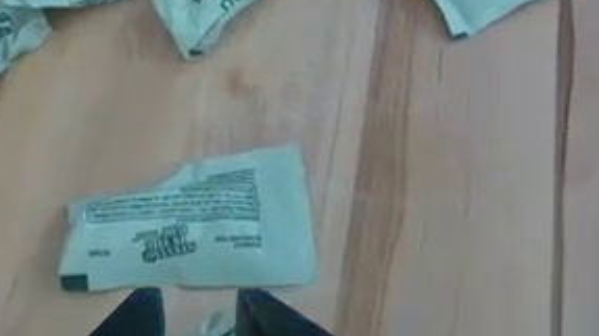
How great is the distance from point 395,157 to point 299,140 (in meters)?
0.023

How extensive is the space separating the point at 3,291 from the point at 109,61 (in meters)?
0.072

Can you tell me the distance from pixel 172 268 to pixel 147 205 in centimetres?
1.7

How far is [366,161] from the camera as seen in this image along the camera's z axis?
174 millimetres

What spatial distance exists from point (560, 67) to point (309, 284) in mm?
82

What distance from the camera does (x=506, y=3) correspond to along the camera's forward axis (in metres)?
0.189

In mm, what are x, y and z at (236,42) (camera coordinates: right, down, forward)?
(-18, -35, 192)

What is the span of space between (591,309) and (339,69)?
0.080 metres

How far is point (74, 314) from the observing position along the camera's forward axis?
158 millimetres

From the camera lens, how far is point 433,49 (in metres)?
0.188

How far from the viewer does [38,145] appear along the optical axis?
0.180 m

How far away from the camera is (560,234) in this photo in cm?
16.4

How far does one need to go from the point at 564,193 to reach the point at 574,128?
1.7 centimetres

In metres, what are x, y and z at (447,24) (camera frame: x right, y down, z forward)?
(0.037, -0.037, 0.191)

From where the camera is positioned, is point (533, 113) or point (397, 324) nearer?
point (397, 324)

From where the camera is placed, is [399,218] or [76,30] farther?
[76,30]

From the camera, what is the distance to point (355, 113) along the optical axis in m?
0.180

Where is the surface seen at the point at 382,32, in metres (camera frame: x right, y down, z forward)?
(0.021, -0.036, 0.191)

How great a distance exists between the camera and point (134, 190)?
0.170 meters

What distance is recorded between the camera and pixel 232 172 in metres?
0.170
